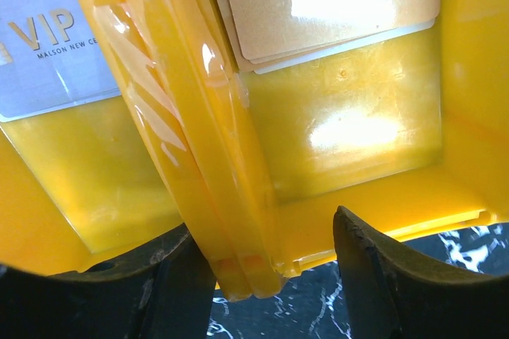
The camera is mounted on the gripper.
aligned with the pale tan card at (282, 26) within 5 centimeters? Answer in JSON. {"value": false}
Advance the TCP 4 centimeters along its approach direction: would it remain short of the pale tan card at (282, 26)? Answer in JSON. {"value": true}
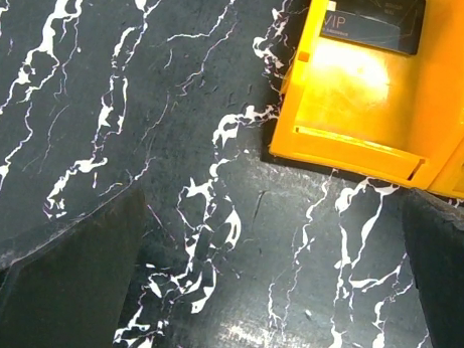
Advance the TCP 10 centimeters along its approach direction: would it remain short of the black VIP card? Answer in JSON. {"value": true}
